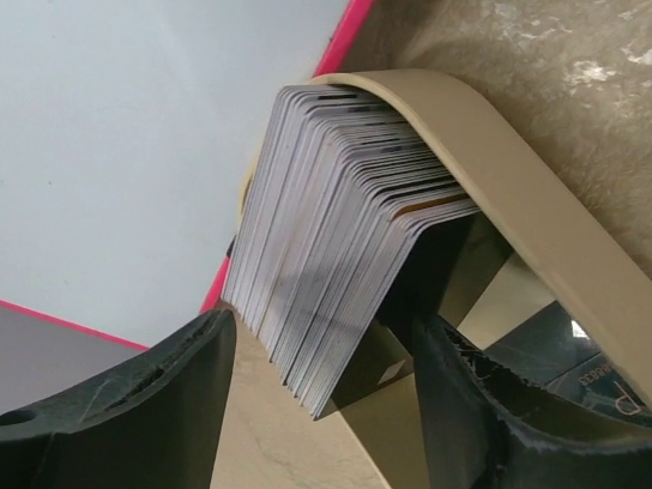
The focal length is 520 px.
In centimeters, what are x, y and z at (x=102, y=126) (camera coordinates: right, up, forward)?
(-8.2, 4.3, 19.1)

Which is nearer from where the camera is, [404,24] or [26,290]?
[404,24]

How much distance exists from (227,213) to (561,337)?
135 mm

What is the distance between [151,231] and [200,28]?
10.6 centimetres

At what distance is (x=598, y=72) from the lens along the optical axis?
0.126 meters

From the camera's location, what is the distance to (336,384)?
0.488ft

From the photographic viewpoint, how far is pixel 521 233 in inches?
4.29

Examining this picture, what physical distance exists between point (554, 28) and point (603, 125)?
1.12 inches

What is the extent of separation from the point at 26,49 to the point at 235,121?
71mm

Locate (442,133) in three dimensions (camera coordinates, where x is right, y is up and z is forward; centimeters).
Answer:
(2.7, 2.6, 11.8)

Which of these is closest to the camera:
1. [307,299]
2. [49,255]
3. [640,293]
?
[640,293]

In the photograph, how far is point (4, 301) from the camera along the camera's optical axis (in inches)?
12.00

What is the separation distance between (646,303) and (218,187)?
15.1cm

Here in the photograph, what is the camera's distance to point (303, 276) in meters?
0.144

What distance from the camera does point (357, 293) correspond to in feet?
0.425

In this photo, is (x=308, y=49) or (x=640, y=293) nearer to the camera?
(x=640, y=293)

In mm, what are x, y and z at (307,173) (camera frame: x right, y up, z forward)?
(-5, 18, 130)

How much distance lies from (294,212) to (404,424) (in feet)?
0.305

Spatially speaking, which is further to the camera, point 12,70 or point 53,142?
point 53,142

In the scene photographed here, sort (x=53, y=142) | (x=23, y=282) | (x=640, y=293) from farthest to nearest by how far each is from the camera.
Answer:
(x=23, y=282) > (x=53, y=142) > (x=640, y=293)

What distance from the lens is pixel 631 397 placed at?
0.139 m

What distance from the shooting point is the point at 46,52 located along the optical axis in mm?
170

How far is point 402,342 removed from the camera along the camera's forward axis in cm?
16.6
